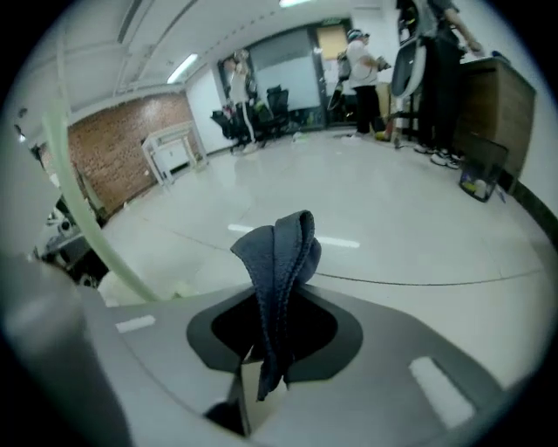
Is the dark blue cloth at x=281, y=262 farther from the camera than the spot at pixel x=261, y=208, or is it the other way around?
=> The spot at pixel x=261, y=208 is further away.
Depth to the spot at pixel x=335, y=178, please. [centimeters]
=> I'd say 54.2 cm.
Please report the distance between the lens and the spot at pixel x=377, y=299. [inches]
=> Somewhere near 6.7 in.
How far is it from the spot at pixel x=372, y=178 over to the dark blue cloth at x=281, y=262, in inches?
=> 23.3 in
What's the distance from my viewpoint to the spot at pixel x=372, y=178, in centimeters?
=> Maybe 48.3 cm.
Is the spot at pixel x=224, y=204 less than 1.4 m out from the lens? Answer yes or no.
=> yes
